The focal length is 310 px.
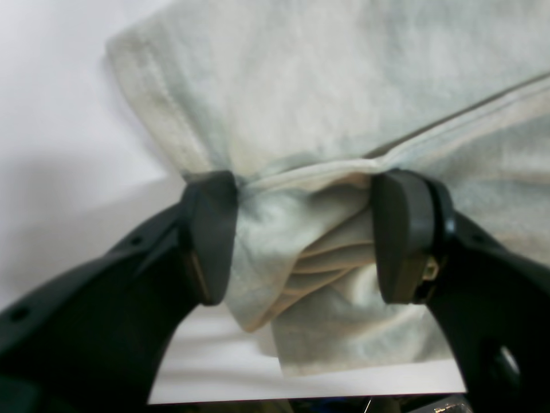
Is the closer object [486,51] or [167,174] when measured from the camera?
[486,51]

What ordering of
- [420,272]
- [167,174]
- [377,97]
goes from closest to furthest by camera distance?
[420,272] → [377,97] → [167,174]

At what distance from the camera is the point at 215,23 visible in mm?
125

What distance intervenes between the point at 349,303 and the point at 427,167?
0.216 ft

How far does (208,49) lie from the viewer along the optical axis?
0.419 ft

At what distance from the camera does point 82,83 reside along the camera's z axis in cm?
16.7

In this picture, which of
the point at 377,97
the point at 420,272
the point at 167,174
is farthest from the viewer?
the point at 167,174

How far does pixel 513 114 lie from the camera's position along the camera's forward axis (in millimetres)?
95

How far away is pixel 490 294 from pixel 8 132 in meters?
0.24

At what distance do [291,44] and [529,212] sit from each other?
11.0cm

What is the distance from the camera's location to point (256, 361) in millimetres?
210

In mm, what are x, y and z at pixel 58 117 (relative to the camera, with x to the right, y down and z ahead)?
(-114, -47, 180)

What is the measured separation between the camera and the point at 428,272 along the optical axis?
0.08 m

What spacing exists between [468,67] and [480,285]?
7.2cm

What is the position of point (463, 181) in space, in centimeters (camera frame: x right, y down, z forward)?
(7.1, -0.9, 10.9)

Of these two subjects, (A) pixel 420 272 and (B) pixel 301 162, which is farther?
(B) pixel 301 162

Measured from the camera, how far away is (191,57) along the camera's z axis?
130 mm

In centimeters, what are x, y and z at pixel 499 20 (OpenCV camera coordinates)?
(7.7, -6.4, 9.8)

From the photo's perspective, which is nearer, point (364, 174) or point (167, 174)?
point (364, 174)

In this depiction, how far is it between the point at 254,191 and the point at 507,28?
0.342 feet

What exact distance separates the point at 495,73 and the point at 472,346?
8.5 centimetres

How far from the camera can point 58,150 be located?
7.44 inches

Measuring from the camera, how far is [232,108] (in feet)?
0.43
